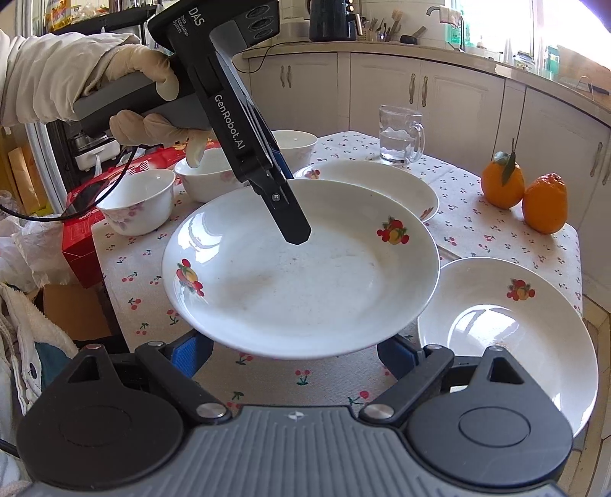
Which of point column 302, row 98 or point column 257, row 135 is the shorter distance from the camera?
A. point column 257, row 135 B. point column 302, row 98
A.
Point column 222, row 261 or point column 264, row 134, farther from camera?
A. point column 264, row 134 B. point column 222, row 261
B.
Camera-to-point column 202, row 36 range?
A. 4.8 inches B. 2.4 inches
A.
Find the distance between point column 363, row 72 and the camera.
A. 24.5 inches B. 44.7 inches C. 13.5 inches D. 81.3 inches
B.
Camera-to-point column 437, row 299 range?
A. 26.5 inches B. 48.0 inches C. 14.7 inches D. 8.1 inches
D.
